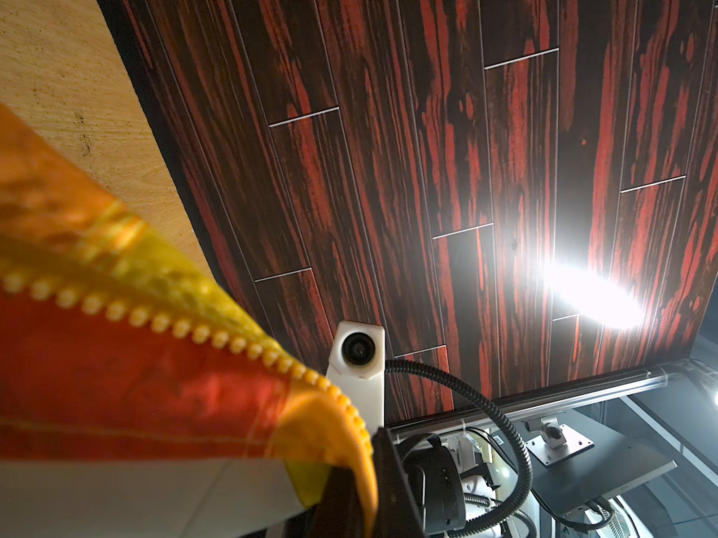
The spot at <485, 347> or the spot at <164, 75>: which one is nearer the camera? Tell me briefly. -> The spot at <164, 75> is nearer the lens.
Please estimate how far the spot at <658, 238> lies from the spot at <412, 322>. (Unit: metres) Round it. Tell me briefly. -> I'd say 0.48 m.
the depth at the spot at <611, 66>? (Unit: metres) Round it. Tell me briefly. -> About 0.46 m from the camera.
